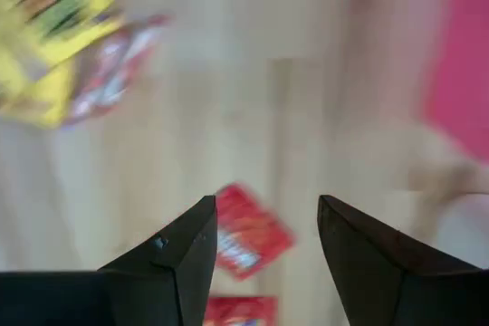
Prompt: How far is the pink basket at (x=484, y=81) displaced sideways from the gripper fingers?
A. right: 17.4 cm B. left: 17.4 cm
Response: A

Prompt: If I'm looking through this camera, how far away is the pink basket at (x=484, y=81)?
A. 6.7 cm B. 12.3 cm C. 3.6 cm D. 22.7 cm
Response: D

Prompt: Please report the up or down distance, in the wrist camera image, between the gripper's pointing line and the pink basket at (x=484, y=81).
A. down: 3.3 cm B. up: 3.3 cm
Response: B

